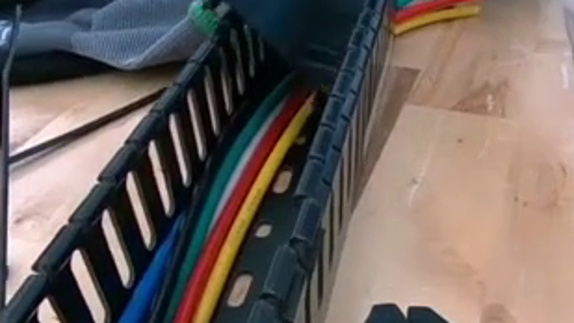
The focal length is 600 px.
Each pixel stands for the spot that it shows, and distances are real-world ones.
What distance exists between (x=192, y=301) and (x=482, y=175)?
0.104 meters

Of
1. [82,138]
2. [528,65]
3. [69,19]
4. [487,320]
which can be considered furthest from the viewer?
[69,19]

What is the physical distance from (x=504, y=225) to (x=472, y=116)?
6.2 cm

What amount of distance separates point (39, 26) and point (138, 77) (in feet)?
0.189

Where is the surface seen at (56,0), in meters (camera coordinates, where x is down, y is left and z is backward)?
(-0.078, 0.112, -0.323)

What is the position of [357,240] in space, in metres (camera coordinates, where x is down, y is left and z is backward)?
(0.023, -0.021, -0.177)

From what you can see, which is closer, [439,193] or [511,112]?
[439,193]

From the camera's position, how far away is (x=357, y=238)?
177 mm

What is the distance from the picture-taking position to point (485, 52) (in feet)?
0.876

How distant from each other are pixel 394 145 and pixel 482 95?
51mm

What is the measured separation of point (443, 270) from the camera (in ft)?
0.537

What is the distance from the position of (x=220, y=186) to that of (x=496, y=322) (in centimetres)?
9.3

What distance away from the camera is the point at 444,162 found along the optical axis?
0.204 metres

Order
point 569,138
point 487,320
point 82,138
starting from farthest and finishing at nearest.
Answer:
point 82,138 > point 569,138 > point 487,320

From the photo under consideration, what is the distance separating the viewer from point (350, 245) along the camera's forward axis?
6.88 inches

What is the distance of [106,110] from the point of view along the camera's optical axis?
0.246 m

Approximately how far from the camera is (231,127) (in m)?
0.213

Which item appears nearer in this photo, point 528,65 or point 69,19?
point 528,65

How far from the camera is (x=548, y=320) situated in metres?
0.146

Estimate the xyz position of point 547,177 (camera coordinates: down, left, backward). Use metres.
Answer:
(0.005, -0.087, -0.194)

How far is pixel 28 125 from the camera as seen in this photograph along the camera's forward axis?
0.240m

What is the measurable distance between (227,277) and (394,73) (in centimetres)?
12.8

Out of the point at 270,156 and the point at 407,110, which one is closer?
the point at 270,156
